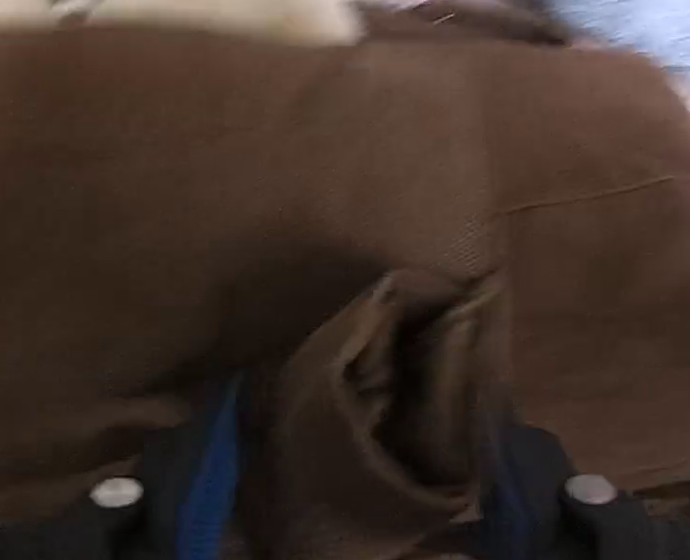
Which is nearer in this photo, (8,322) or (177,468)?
(177,468)

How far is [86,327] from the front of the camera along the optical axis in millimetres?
146

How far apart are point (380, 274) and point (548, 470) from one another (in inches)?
3.16

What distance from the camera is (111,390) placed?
5.57 inches

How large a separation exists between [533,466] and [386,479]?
1.56 inches

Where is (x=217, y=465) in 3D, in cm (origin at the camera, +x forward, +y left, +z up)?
(9.8, 2.2, -3.3)

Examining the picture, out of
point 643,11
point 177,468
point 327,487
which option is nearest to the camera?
point 177,468

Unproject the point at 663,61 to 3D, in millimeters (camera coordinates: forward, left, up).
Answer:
(305, -198, 132)

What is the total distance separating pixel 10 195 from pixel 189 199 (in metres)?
0.056

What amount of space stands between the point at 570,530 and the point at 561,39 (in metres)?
0.317

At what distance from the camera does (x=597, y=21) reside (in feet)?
0.978

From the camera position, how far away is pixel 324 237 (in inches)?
6.33

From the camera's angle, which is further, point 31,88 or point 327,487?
point 31,88

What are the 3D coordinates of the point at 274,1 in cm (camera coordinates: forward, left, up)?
(24.0, 3.2, 12.5)

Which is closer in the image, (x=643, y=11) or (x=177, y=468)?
(x=177, y=468)

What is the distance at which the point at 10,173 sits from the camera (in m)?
0.155

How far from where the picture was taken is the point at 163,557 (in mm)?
71

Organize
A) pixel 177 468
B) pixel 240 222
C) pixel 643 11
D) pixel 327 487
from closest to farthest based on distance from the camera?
pixel 177 468
pixel 327 487
pixel 240 222
pixel 643 11

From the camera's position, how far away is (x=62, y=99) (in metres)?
0.166

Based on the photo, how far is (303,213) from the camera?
161 mm

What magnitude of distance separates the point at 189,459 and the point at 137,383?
5.9 cm

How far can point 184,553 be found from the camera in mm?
75

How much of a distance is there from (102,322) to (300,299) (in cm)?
5.4
